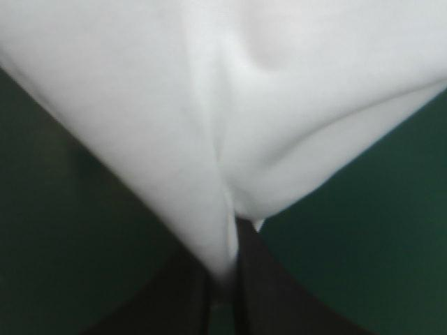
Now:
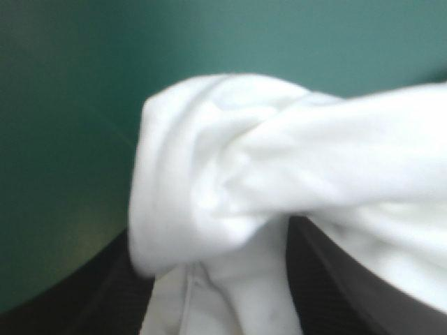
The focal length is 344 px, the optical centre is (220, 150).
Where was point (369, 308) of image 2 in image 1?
on the gripper
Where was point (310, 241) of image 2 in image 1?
on the gripper
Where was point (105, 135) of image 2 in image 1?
out of view
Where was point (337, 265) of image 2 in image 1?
on the gripper
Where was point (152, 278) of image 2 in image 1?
on the gripper
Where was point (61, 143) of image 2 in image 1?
out of view
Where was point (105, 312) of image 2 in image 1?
on the gripper
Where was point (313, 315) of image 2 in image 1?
on the gripper
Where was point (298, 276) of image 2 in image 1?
on the gripper
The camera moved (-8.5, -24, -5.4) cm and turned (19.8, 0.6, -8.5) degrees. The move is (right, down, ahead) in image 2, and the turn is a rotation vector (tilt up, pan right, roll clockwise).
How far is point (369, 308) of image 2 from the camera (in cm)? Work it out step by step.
Same point in image 1: it moves with the camera, so can't triangulate
Depth ≈ 6.7 cm
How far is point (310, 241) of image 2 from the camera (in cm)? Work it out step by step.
Same point in image 1: it moves with the camera, so can't triangulate
Depth ≈ 9.7 cm
